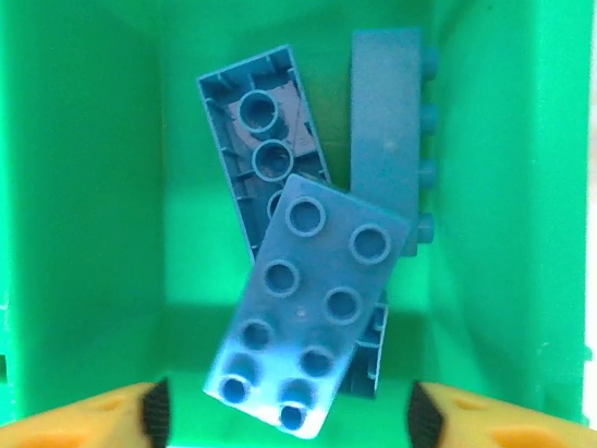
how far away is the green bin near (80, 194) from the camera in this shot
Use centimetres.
Approx. 10.8 centimetres
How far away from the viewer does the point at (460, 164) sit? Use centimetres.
Approx. 11.6 centimetres
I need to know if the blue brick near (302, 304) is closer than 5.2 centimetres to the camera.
No
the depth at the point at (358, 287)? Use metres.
Approx. 0.107 metres
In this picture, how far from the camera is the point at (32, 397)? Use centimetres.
Approx. 9.0 centimetres
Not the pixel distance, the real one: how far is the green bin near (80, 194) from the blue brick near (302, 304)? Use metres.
Approx. 0.064 metres
